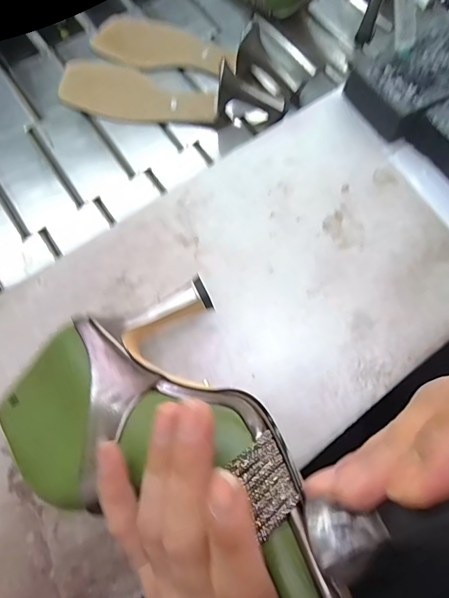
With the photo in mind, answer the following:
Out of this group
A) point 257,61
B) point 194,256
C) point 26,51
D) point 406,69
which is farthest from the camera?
point 26,51

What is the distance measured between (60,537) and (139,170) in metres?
0.35

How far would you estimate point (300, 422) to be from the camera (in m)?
0.30

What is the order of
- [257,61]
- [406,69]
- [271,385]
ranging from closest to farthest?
[271,385], [406,69], [257,61]

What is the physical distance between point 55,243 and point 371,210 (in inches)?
12.22

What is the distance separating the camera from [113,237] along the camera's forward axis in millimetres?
350

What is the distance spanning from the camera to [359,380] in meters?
0.31

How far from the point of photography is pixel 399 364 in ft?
1.04

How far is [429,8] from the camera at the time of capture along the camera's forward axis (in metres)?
0.55

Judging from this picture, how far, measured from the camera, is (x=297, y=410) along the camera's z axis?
305mm

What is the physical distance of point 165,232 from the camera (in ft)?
1.15

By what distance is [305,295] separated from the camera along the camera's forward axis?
0.33 meters

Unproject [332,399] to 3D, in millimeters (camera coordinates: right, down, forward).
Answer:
(83, 77, 306)

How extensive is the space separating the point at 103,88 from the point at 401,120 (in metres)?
0.33

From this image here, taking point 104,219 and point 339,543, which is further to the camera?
point 104,219

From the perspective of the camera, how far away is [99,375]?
243 millimetres

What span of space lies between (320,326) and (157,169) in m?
0.25

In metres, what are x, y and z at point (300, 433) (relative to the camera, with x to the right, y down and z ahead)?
(0.057, 0.101, 0.300)

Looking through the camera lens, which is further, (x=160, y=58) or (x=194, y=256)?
(x=160, y=58)

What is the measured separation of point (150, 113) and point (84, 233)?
165 millimetres

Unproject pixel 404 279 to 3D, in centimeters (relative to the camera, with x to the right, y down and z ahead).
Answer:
(15.3, -1.6, 33.8)

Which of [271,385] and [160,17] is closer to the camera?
[271,385]

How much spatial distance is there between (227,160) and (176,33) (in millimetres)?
245
